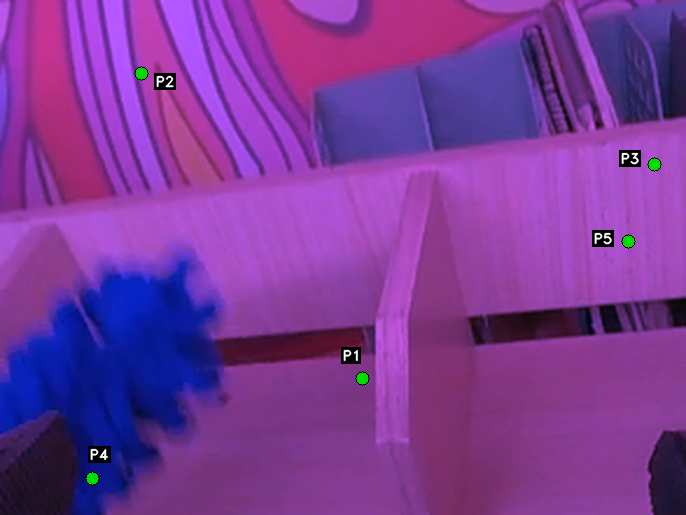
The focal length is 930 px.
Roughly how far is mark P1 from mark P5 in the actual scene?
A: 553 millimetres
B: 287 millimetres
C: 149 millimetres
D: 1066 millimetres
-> C
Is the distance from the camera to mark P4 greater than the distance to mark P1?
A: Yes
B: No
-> B
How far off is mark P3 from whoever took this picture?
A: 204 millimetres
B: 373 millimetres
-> B
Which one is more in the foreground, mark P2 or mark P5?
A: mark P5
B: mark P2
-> A
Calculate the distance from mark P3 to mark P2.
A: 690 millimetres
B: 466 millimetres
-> B
